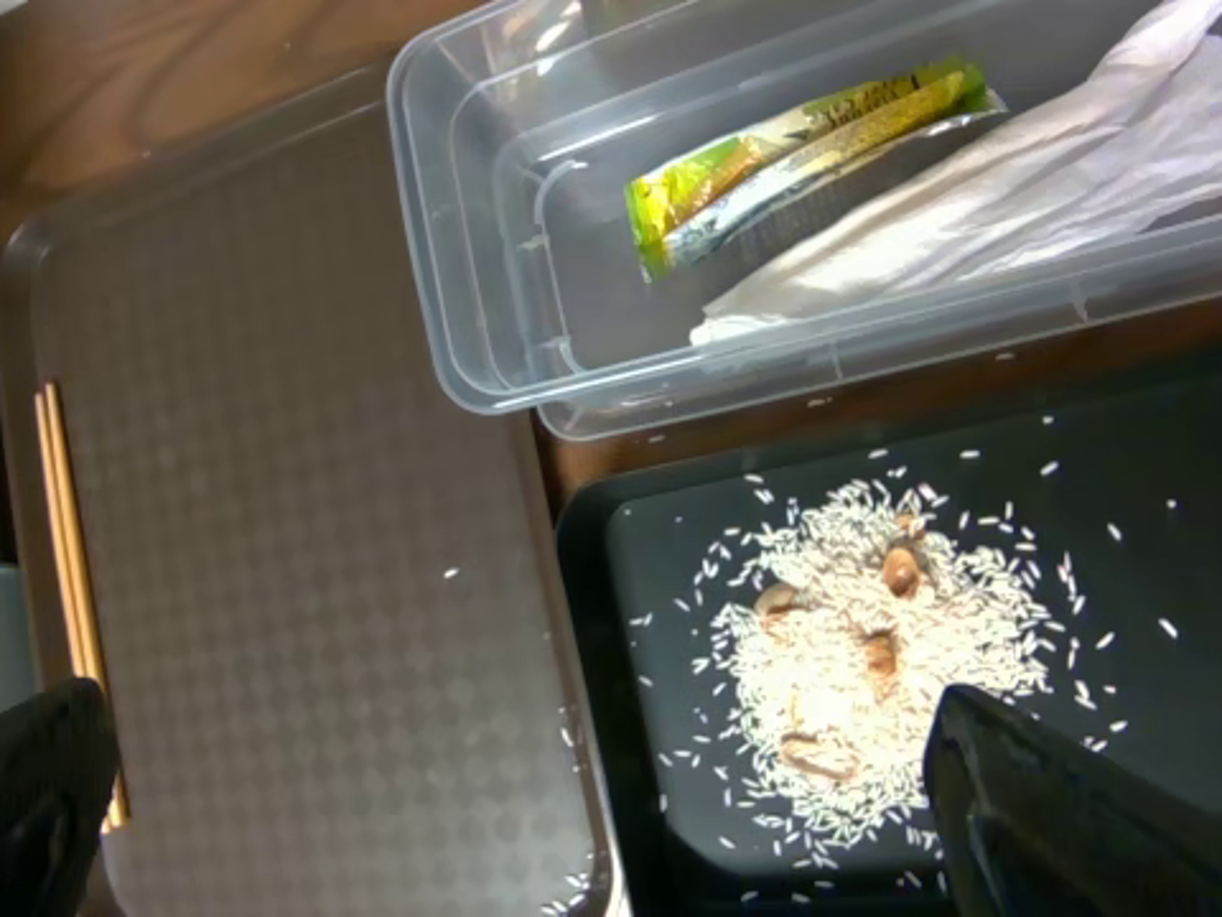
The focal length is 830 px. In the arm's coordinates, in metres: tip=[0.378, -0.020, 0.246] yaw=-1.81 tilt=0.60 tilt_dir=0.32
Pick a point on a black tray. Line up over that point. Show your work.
Black tray: at (1197, 431)
Where the gripper would land: (726, 582)
Gap right in the image ≈ 0.157 m
Gap up in the image ≈ 0.056 m
Image right, in the arm's axes = (cos(yaw), sin(yaw)) = (cos(-1.81), sin(-1.81)) = (-0.237, -0.972)
Image up, in the arm's axes = (-sin(yaw), cos(yaw)) = (0.972, -0.237)
Move = gap right × image right + gap up × image up = 0.157 × (-0.237, -0.972) + 0.056 × (0.972, -0.237) = (0.017, -0.166) m
Goal = tip + move = (0.378, -0.020) + (0.017, -0.166) = (0.395, -0.186) m
Length of the move = √(0.017² + (-0.166)²) = 0.167 m
Lined up to begin with (within 0.02 m)? 0.167 ≥ 0.02, so no
